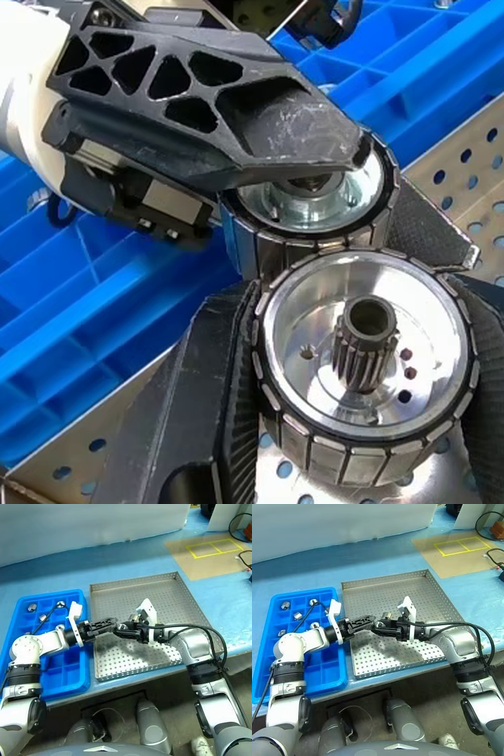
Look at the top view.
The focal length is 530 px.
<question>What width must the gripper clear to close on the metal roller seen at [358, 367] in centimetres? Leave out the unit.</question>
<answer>3.4</answer>
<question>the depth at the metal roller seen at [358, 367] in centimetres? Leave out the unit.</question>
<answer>7.9</answer>
